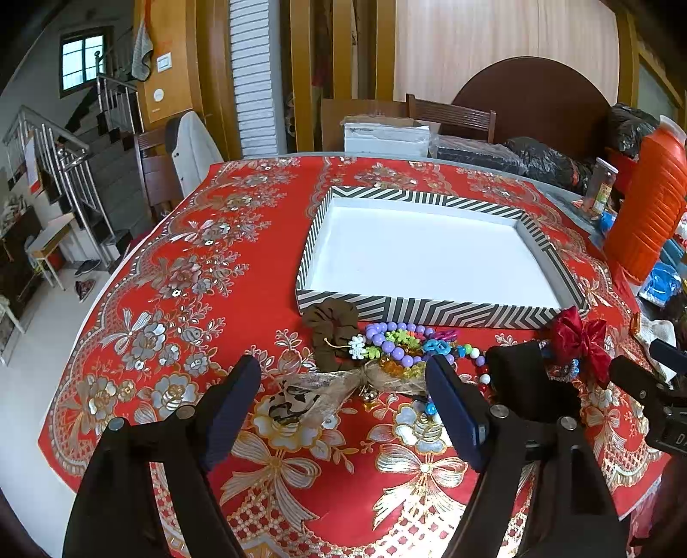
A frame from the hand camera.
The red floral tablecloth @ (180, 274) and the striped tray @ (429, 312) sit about 30.3 cm from each other.
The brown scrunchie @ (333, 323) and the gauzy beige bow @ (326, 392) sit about 5.5 cm from each other.
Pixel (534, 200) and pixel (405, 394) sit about 58.8 cm from each other.
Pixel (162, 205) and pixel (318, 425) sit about 136.0 cm from each other.
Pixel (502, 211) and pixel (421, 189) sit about 16.8 cm from each other.
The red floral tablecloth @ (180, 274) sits 30.0 cm from the camera.
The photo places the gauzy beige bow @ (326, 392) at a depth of 16.9 cm.
